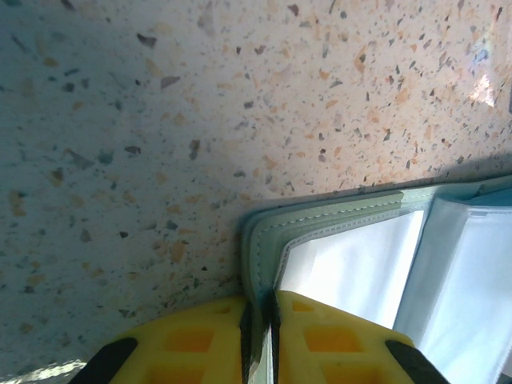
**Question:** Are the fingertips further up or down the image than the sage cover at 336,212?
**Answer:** In the image, the fingertips appear further down.

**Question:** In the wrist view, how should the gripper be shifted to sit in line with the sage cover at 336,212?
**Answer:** I'd say 2.2 centimeters right and 2.5 centimeters up.

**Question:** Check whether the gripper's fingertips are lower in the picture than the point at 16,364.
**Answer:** No.

